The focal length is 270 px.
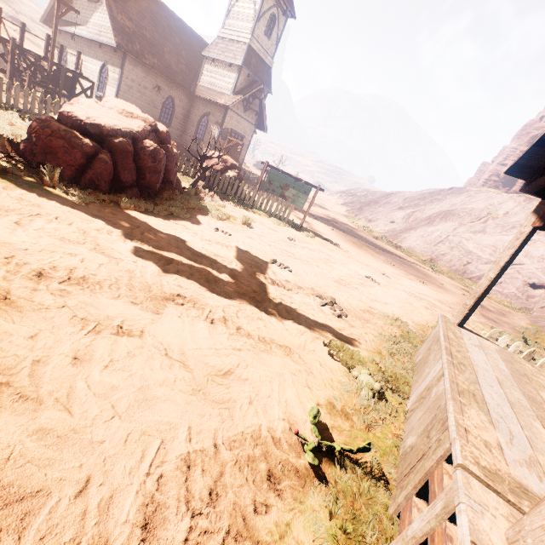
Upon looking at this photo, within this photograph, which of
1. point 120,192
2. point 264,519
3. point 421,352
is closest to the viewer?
point 264,519

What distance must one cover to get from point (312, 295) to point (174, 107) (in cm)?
2297

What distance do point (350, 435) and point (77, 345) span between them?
2.76 metres

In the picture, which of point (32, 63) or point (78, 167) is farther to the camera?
point (32, 63)

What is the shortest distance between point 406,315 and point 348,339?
3876mm

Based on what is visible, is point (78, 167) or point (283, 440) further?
point (78, 167)

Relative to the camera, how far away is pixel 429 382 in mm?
3373

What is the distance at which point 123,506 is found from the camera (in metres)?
1.58

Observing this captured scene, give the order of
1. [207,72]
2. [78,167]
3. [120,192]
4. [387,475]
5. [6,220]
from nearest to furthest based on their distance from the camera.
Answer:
[387,475] < [6,220] < [78,167] < [120,192] < [207,72]

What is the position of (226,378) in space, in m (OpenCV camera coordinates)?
(-0.47, 1.10, 2.83)

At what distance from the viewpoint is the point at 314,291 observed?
6387 mm

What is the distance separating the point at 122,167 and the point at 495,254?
35.7 metres

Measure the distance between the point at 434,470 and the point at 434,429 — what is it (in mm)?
439

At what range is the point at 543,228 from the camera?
4.08m

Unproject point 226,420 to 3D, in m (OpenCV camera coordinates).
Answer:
(-0.41, 1.29, 2.38)

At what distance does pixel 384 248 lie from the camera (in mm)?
25891

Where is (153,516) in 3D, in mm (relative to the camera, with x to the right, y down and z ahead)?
(-700, 1438, 1606)

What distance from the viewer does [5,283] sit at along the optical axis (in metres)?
2.71

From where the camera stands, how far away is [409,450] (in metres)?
2.65

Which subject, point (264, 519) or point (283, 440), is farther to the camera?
point (283, 440)

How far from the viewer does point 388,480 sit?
8.24ft

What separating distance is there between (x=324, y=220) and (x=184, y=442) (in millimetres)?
24596

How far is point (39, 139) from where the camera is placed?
547 cm
